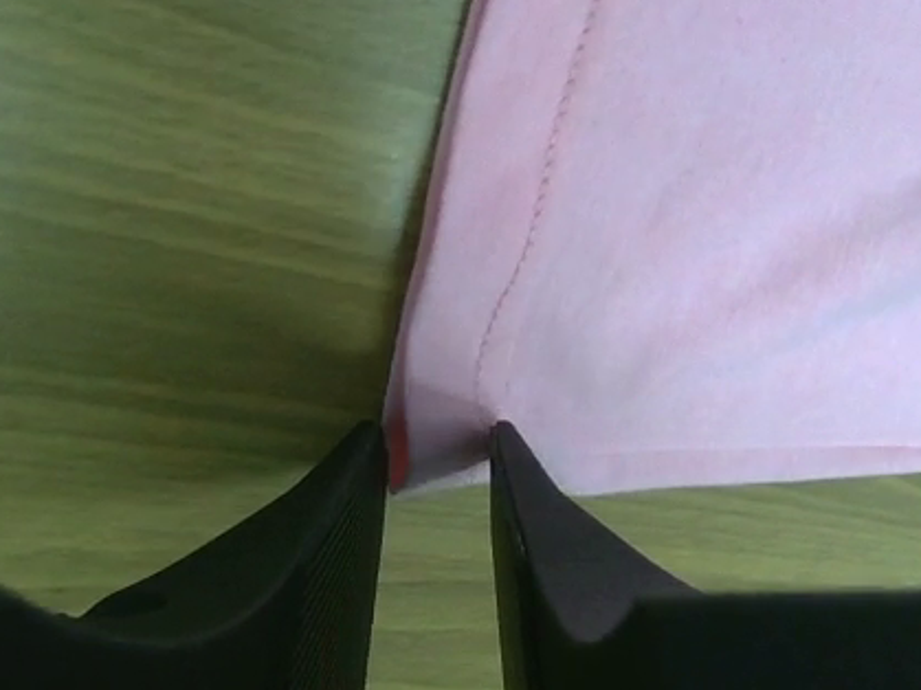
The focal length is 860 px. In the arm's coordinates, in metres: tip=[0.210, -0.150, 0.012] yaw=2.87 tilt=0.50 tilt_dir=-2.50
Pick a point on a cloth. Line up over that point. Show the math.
Cloth: pixel (796, 203)
Spot straight below the gripper: (428, 419)
Offset right in the picture ~ 0.070 m
Offset up in the picture ~ 0.033 m
Picture right, in the arm's axes = (cos(yaw), sin(yaw)) = (cos(2.87), sin(2.87)) = (-0.963, 0.268)
Picture up, in the arm's axes = (-sin(yaw), cos(yaw)) = (-0.268, -0.963)
Move = offset right * picture right + offset up * picture up = 0.070 * (-0.963, 0.268) + 0.033 * (-0.268, -0.963) = (-0.076, -0.013) m
New position = tip + move = (0.210, -0.150) + (-0.076, -0.013) = (0.134, -0.163) m
Distance to move = sqrt((-0.076)**2 + (-0.013)**2) = 0.077 m
Lined up before moving (within 0.02 m)? 0.077 >= 0.02, so no
